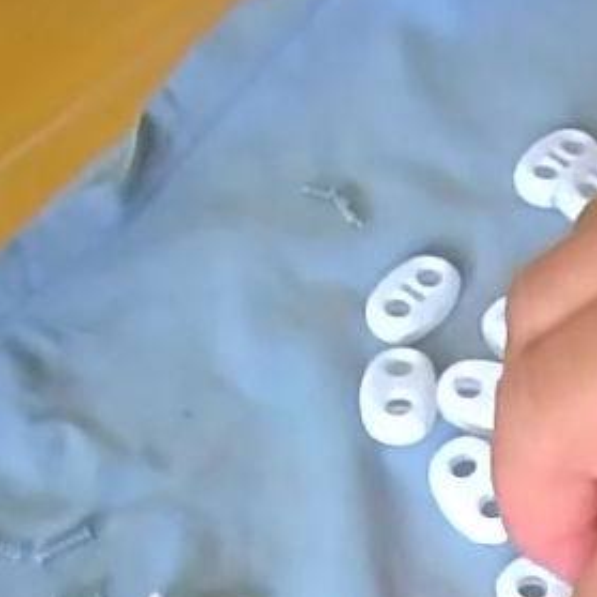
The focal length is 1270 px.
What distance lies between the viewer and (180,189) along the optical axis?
29.5 centimetres

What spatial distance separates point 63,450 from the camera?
0.843ft

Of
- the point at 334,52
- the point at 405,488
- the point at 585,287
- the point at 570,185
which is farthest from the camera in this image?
the point at 334,52

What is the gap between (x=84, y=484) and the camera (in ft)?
0.825

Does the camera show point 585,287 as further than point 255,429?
No

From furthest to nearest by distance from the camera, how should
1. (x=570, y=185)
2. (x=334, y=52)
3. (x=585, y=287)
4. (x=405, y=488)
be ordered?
(x=334, y=52) > (x=570, y=185) > (x=405, y=488) > (x=585, y=287)

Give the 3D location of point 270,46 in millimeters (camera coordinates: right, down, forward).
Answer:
(-6, -58, 308)

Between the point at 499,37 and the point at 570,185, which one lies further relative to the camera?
the point at 499,37

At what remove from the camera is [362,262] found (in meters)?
0.276

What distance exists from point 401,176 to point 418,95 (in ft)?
0.078

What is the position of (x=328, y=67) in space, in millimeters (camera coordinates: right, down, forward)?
(8, -54, 307)

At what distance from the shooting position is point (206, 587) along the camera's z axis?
0.233 metres

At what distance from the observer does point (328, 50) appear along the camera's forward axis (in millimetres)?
309

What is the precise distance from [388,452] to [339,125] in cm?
9.0

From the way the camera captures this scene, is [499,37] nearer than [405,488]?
No

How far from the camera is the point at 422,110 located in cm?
30.3

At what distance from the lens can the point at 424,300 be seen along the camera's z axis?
0.869 ft

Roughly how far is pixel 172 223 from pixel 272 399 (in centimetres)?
5.2

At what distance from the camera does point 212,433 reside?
0.256 metres

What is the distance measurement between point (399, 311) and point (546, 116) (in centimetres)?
7.0

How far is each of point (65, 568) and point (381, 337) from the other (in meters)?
0.078

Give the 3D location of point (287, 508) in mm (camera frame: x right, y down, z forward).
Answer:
(-2, 40, 242)
